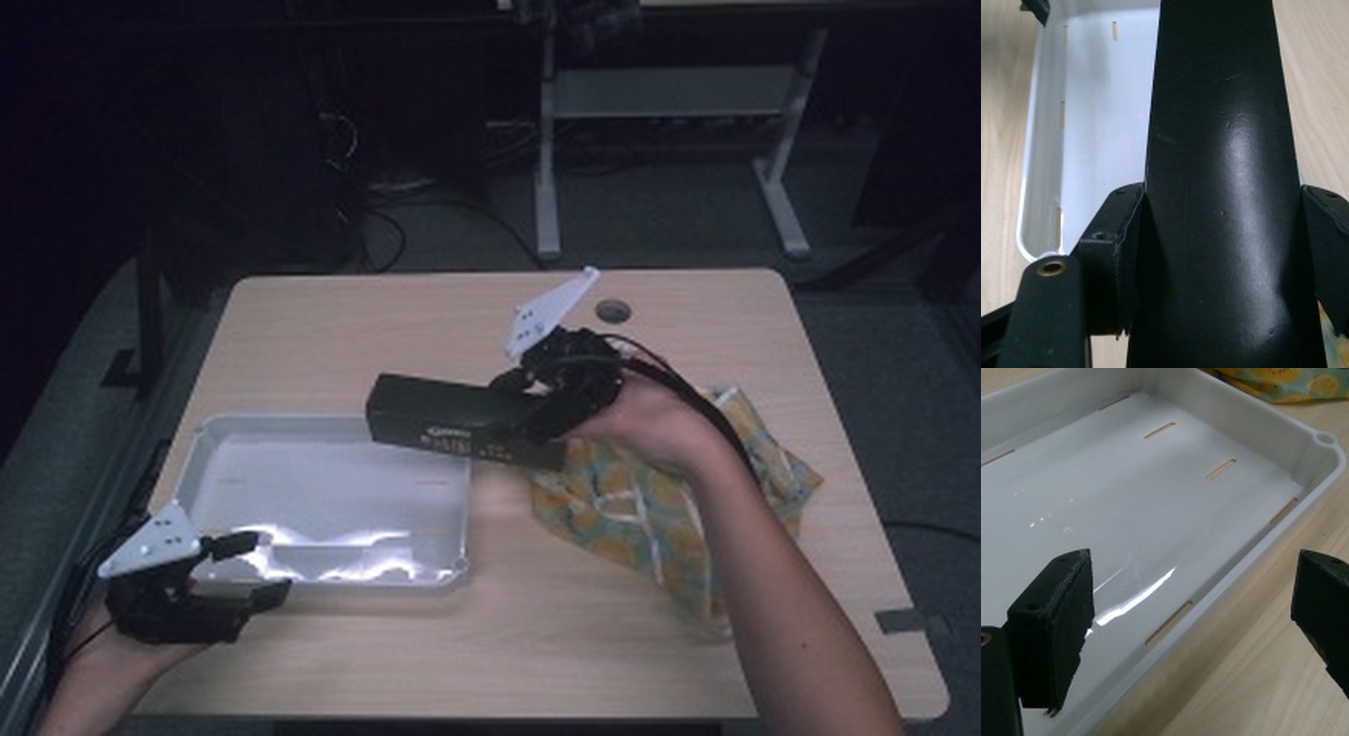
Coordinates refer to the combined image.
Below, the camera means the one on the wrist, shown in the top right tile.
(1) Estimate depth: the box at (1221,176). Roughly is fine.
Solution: 10 cm.
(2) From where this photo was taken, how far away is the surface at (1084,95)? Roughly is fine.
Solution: 34 cm.
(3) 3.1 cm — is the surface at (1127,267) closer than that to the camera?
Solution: No.
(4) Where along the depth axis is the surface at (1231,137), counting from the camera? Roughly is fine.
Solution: 11 cm.
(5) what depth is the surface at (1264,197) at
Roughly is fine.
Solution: 9 cm.
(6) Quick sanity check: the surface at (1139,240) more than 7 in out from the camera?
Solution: No.
